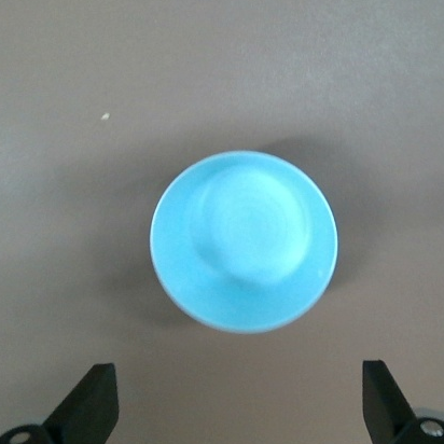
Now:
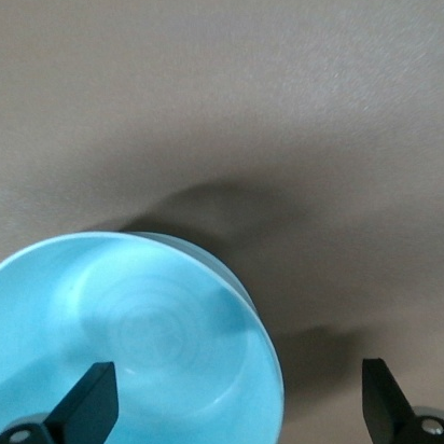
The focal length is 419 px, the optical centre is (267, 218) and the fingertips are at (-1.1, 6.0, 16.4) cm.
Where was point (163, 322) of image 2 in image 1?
[256, 218]
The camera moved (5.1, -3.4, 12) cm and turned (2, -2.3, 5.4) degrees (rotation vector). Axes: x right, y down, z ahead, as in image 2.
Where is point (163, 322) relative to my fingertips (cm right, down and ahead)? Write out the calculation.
Same point in image 1: (256, 218)
Lens distortion: small
Corrected for the turn = (256, 218) rotated by (-2, 2.3, -5.4) degrees = (274, 233)
Parallax in x = 274 - 163 = 111 px
Pixels from centre = 274 - 267 = 7 px
Depth = (focal length × move right - pixels from centre × move ahead) / parallax = (419 × 5.1 - 7 × 12) / 111 = (2136.9 - 84) / 111 = 2052.9 / 111 = 18.5 cm
Right of the camera = (x - centre x) × depth / focal length = (163 - 267) × 18.5 / 419 = -4.6 cm
Down from the camera = (y - centre y) × depth / focal length = (322 - 218) × 18.5 / 419 = 4.6 cm
Offset = (right, down, depth) - fingertips = (-4.6, 4.6, 18.5) - (-1.1, 6.0, 16.4) = (-3.5, -1.4, 2.1) cm
Between the fingers? no
